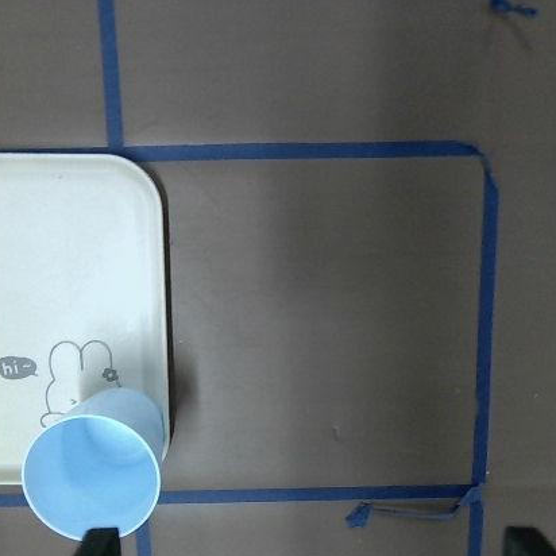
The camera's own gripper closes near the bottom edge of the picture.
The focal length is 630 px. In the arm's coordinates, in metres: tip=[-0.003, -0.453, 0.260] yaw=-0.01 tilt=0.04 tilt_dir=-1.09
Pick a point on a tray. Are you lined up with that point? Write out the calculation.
Tray: pixel (37, 311)
Where the gripper would land: (283, 342)
Offset right in the image ≈ -0.162 m
Offset up in the image ≈ 0.026 m
Image right, in the arm's axes = (cos(yaw), sin(yaw)) = (cos(-0.01), sin(-0.01)) = (1.000, -0.010)
Image up, in the arm's axes = (-sin(yaw), cos(yaw)) = (0.010, 1.000)
Move = offset right × image right + offset up × image up = -0.162 × (1.000, -0.010) + 0.026 × (0.010, 1.000) = (-0.162, 0.028) m
New position = tip + move = (-0.003, -0.453) + (-0.162, 0.028) = (-0.165, -0.425) m
Distance to move = √((-0.162)² + 0.028²) = 0.164 m
Lined up (within 0.02 m)? 0.164 ≥ 0.02, so no
